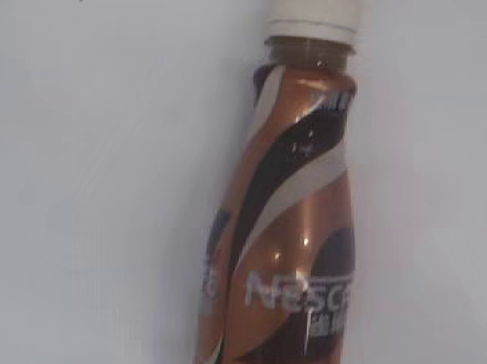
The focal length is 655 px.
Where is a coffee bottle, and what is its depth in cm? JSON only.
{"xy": [282, 261], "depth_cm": 22.4}
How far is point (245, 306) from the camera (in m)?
0.229
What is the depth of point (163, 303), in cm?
28.0
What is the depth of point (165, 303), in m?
0.280
